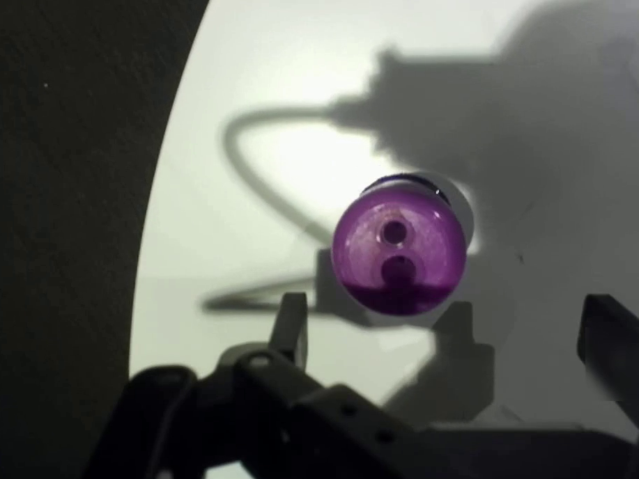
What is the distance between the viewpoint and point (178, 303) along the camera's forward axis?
0.843 ft

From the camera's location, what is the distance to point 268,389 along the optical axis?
106 millimetres

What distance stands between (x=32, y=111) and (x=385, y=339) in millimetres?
1142

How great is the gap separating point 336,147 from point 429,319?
90 millimetres

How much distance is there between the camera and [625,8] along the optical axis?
0.628 ft

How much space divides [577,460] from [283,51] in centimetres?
18.8

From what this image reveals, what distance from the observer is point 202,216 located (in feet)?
0.80

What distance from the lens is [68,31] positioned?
107.5 centimetres

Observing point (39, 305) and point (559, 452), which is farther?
point (39, 305)

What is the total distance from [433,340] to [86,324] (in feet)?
3.87

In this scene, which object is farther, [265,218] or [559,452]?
[265,218]

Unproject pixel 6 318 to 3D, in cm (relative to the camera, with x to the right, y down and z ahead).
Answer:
(-74.5, 18.9, 126.8)

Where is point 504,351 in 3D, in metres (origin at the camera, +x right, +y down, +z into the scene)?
(0.085, 0.052, 0.231)

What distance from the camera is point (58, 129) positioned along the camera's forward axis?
3.707ft

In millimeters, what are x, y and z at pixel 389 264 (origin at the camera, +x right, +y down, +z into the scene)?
(23, 8, 170)

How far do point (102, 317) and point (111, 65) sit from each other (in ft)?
1.86

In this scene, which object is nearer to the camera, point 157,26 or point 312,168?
point 312,168

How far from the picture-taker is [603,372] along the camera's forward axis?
14.2cm

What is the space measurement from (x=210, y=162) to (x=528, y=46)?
14.5cm

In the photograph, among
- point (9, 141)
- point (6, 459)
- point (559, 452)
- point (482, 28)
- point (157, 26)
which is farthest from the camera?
point (6, 459)

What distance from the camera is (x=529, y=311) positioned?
8.83 inches

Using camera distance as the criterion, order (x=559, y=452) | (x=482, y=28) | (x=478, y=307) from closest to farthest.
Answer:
1. (x=559, y=452)
2. (x=482, y=28)
3. (x=478, y=307)

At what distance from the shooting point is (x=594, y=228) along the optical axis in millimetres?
212
